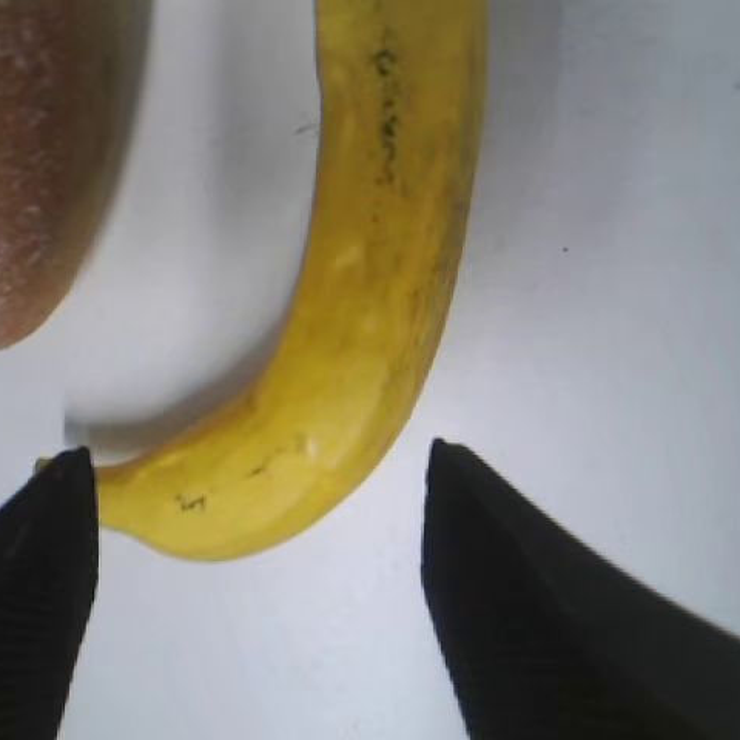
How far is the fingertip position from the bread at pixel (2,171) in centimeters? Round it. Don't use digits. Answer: twelve centimetres
